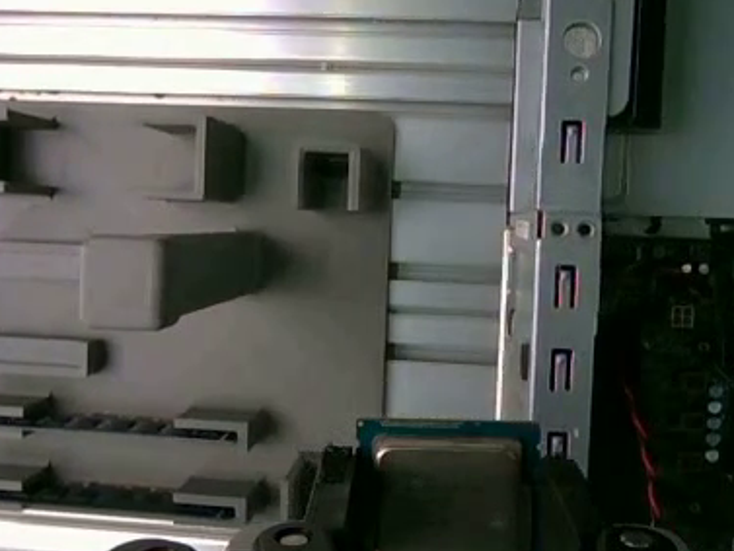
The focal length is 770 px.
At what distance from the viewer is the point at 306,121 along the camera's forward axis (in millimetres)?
377

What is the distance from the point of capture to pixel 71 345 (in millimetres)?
391

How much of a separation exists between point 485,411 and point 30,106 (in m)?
0.276

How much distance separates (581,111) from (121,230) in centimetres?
26.5

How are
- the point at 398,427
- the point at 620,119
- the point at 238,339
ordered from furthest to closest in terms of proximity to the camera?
the point at 238,339 → the point at 620,119 → the point at 398,427

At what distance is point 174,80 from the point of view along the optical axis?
390 millimetres

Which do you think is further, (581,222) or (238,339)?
(238,339)

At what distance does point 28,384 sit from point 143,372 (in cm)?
6.1

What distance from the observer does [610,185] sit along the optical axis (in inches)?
8.28

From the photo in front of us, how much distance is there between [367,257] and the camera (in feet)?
1.236

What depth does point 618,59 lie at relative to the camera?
0.641 feet

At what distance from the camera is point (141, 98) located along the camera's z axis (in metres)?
0.394

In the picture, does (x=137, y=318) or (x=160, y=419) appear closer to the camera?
(x=137, y=318)

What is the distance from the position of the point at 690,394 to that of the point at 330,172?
19.5 cm

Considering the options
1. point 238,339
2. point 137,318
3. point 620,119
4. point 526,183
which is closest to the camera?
point 620,119

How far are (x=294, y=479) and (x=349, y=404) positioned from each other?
4.6cm

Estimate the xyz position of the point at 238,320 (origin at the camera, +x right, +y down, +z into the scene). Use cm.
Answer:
(-6.3, 2.2, 38.7)

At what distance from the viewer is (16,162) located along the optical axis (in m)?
0.399

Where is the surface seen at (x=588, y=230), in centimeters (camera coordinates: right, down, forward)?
(5.8, -1.2, 19.8)

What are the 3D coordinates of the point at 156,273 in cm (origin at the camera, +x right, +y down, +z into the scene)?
(-6.5, -0.1, 24.5)

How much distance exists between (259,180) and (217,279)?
0.279 feet

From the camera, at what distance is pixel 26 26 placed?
15.73 inches
